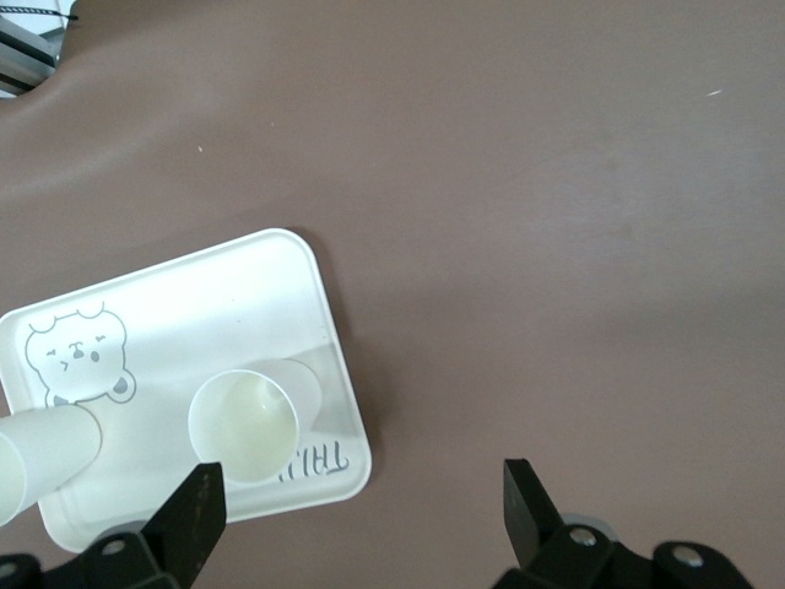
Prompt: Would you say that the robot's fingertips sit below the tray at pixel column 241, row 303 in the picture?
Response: Yes.

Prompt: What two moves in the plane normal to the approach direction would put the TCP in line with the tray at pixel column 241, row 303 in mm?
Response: Translate 113 millimeters left and 28 millimeters up.

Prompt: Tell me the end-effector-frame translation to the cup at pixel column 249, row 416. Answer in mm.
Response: Move the gripper 106 millimeters left, 64 millimeters down and 218 millimeters forward.

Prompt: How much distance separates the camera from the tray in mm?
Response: Maybe 385 millimeters.

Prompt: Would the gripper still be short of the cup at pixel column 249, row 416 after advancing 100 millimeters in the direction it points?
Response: yes

